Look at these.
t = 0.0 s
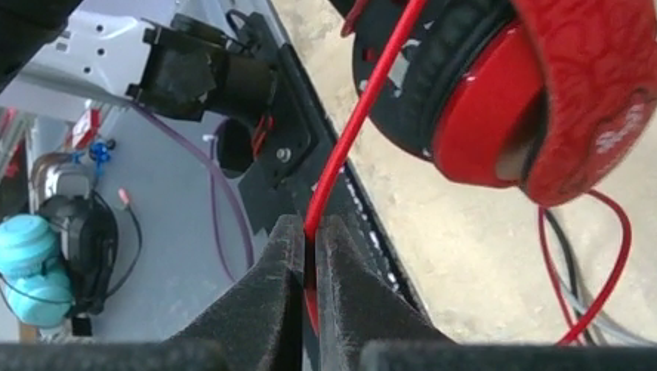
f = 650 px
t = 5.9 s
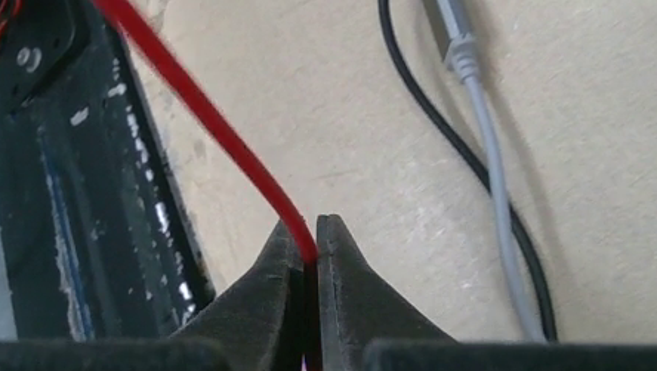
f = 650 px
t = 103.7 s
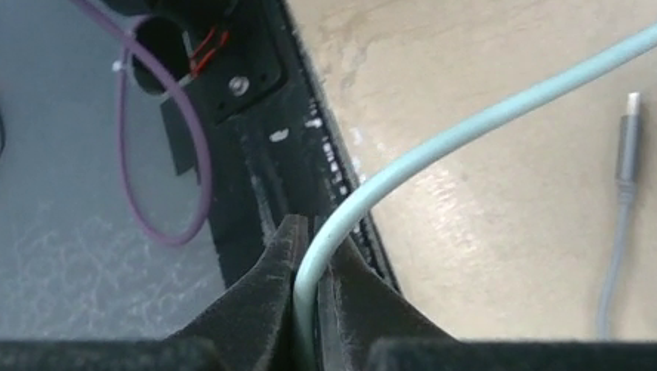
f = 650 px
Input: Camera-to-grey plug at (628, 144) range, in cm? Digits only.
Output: 32.5
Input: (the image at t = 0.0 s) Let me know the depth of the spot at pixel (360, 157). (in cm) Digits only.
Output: 53.7
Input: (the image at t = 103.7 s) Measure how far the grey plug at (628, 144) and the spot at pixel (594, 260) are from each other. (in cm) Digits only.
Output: 6.2
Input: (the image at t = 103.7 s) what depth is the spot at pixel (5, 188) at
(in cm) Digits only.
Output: 61.7
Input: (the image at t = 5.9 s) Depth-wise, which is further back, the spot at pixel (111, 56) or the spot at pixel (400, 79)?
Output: spot at pixel (111, 56)
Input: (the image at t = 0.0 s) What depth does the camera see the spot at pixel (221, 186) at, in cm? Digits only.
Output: 68.6
